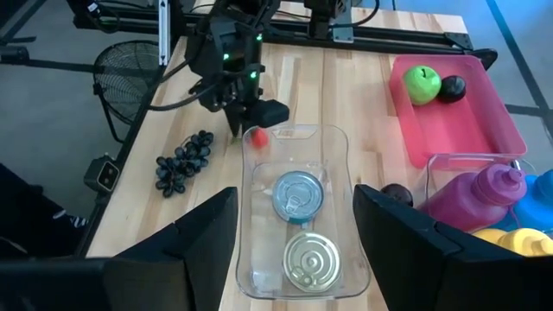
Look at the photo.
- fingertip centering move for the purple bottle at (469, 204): 23.9 centimeters right and 13.0 centimeters down
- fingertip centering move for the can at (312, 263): 4.3 centimeters right and 23.8 centimeters down
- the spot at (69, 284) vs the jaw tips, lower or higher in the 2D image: lower
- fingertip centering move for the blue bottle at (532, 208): 31.9 centimeters right and 13.5 centimeters down
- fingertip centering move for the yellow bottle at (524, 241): 25.1 centimeters right and 13.3 centimeters down
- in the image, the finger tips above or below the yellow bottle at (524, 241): above
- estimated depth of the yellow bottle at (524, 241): 29.1 centimeters
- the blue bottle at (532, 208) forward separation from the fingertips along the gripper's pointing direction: 21.4 centimeters
